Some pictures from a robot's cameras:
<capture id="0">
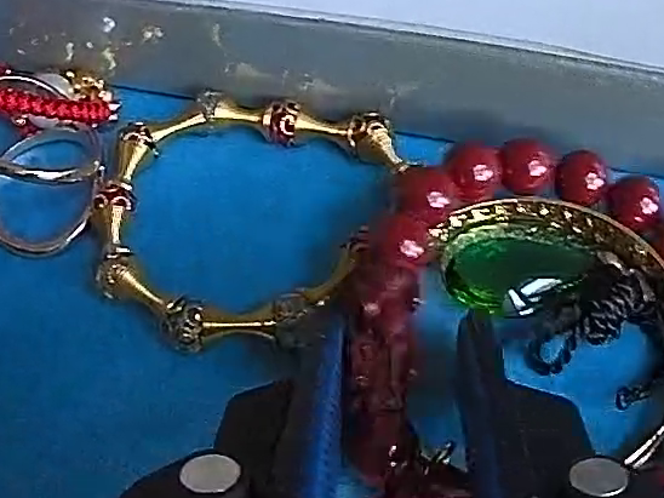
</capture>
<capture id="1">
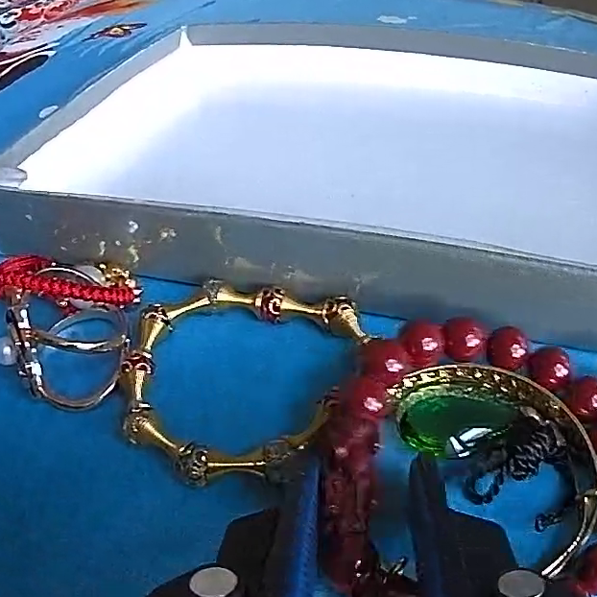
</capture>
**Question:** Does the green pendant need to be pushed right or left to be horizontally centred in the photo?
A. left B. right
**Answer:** A

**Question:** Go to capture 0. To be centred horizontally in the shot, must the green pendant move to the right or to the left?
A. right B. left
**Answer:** B

